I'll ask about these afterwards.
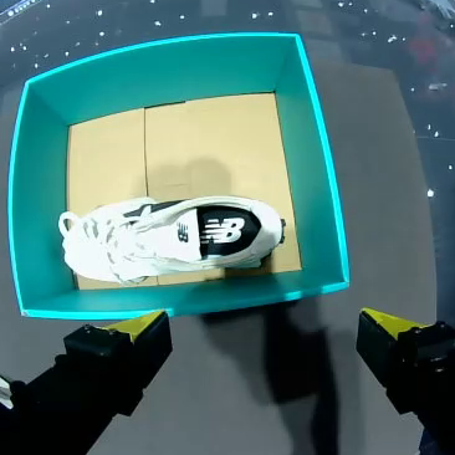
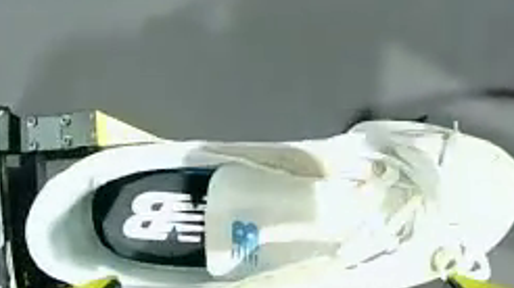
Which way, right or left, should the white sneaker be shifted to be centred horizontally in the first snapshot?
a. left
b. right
b
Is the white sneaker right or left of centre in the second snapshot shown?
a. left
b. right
b
